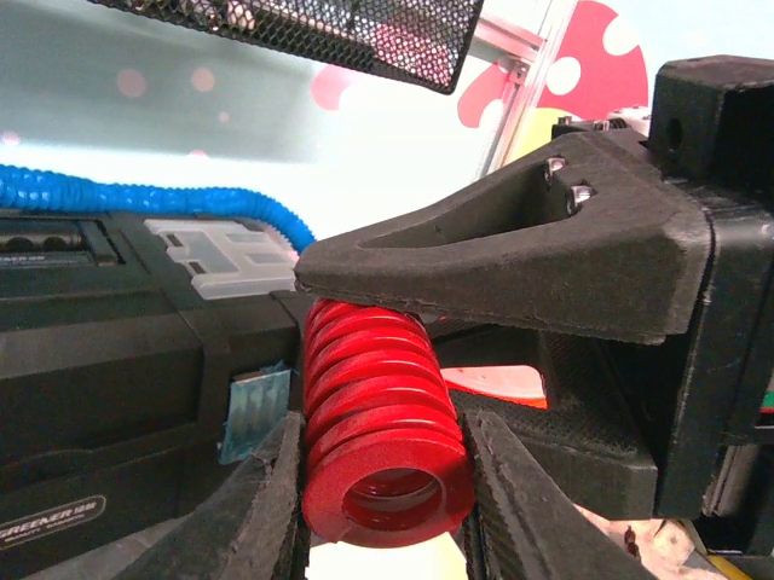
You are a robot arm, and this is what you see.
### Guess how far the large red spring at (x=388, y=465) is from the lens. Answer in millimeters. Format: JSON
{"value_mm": 77}

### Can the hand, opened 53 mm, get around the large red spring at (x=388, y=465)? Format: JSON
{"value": true}

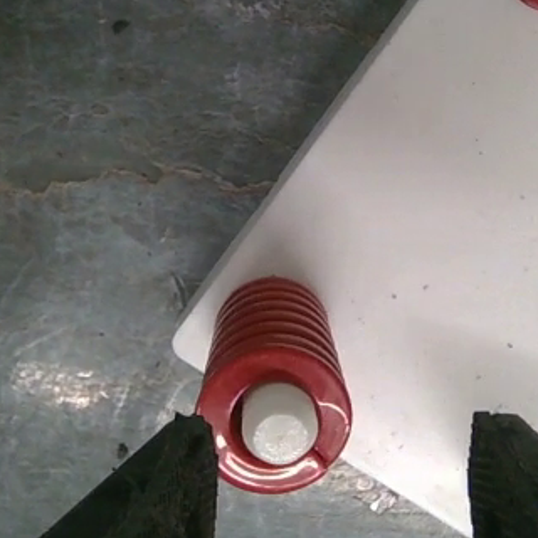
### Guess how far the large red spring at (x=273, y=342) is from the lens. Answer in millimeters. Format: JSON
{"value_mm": 129}

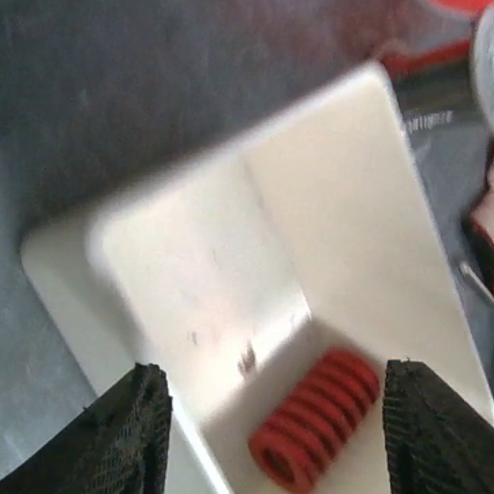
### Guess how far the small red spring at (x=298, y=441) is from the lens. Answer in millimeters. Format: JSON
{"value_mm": 194}

